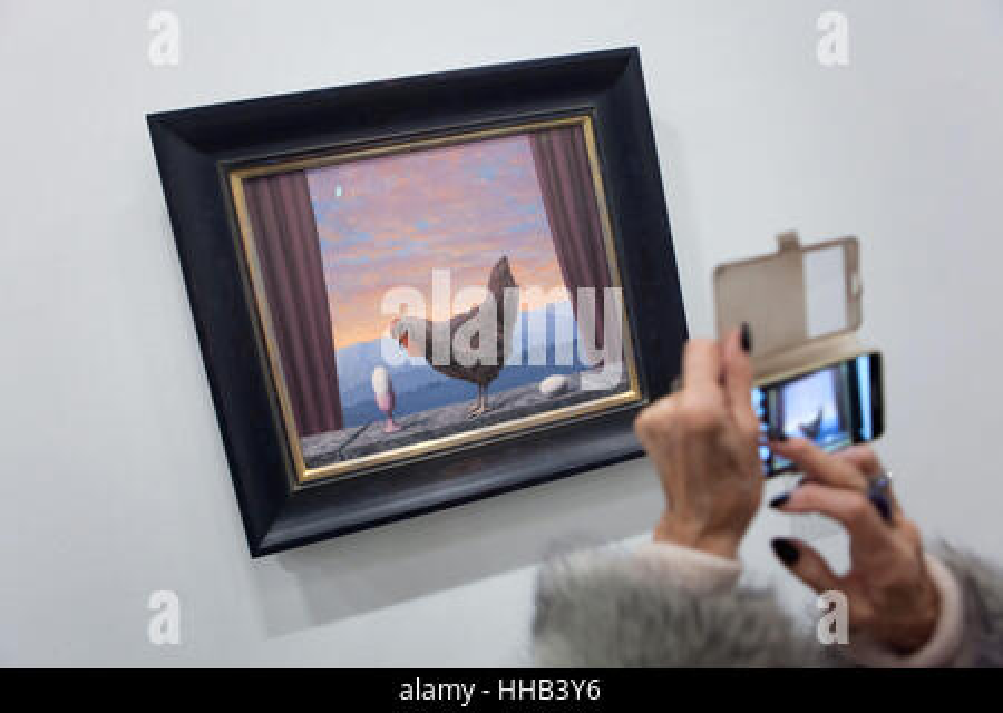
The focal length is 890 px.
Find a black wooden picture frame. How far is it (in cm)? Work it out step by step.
Position in the image: (384, 121)
Endpoints: (210, 384), (651, 148)
Size in pixels = sqrt((651 - 210)**2 + (384 - 148)**2) = 500 px
True size ~ 68.1 cm
Depth = focal length * true size / size in pixels = 890 * 68.1 / 500 = 121.2 cm
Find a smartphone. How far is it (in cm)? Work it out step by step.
Position in the image: (823, 408)
Endpoints: (763, 431), (879, 386)
Size in pixels = sqrt((879 - 763)**2 + (431 - 386)**2) = 124 px
True size ~ 11.7 cm
Depth = focal length * true size / size in pixels = 890 * 11.7 / 124 = 84.0 cm
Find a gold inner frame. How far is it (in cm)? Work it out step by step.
Position in the image: (444, 440)
Endpoints: (261, 324), (618, 279)
Size in pixels = sqrt((618 - 261)**2 + (324 - 279)**2) = 360 px
True size ~ 48.9 cm
Depth = focal length * true size / size in pixels = 890 * 48.9 / 360 = 120.9 cm
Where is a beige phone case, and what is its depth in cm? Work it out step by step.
Position in the image: (794, 306)
Endpoints: (718, 326), (861, 286)
Size in pixels = sqrt((861 - 718)**2 + (326 - 286)**2) = 148 px
True size ~ 13.6 cm
Depth = focal length * true size / size in pixels = 890 * 13.6 / 148 = 81.8 cm
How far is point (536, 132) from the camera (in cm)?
125.5
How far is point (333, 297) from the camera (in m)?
1.21
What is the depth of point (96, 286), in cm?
117.5
